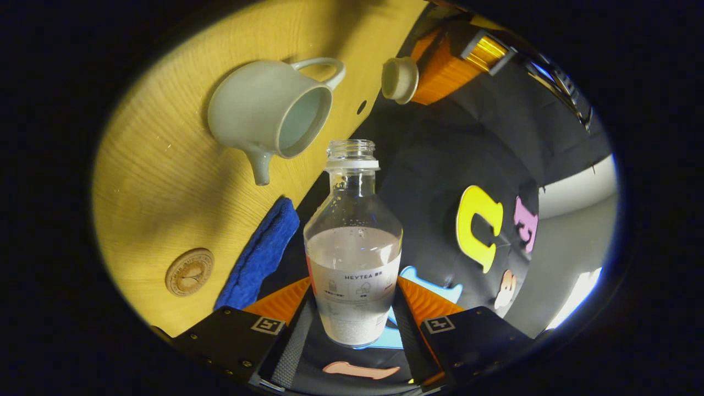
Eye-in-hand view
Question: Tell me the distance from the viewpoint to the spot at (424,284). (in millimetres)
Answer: The depth is 433 millimetres.

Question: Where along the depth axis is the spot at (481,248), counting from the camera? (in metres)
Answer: It's about 0.499 metres away.

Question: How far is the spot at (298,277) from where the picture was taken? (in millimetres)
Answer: It's roughly 399 millimetres from the lens.

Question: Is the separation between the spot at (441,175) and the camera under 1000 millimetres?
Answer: Yes.

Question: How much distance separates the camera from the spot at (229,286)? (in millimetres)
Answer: 269 millimetres.

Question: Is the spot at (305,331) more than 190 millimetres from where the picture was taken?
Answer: No.

